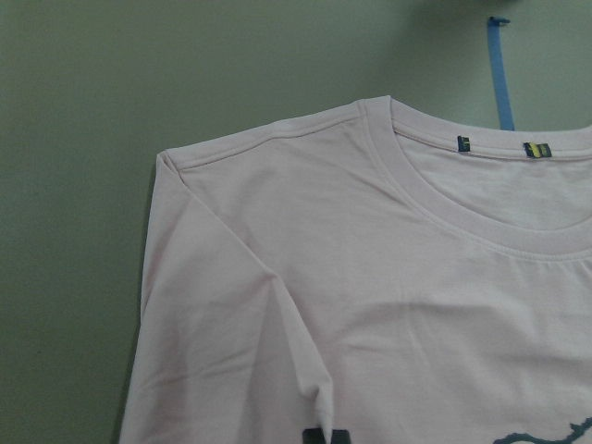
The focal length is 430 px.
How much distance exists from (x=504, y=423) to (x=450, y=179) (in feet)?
0.467

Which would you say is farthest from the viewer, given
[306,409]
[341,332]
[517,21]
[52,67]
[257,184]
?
[517,21]

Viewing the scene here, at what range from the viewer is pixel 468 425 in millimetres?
213

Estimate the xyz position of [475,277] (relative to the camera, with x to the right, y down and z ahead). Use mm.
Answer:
(104, 30, 248)

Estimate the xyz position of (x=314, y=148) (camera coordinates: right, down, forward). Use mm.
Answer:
(11, -49, 277)

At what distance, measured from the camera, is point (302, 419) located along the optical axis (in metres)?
0.204

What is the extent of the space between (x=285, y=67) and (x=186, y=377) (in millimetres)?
213

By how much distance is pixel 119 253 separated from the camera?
23.7cm

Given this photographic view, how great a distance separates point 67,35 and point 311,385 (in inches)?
11.11

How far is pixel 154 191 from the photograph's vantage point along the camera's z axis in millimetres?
253

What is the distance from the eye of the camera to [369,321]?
0.232m

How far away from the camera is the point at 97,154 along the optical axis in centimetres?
26.1

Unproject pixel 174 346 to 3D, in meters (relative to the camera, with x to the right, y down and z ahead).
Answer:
(-0.062, 0.062, 0.218)

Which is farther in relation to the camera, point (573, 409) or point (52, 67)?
point (52, 67)

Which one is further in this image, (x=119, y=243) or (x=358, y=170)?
(x=358, y=170)

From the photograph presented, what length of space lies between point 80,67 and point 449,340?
0.944 feet

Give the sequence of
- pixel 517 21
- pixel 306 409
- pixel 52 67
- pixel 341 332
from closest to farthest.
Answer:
pixel 306 409 < pixel 341 332 < pixel 52 67 < pixel 517 21

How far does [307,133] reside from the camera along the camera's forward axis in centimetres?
28.2

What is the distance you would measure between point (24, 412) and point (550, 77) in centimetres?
39.6

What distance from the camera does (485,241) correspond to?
0.259 meters

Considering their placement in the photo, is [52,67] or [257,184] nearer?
[257,184]

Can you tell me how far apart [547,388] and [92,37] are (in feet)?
1.171

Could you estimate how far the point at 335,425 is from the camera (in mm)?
209
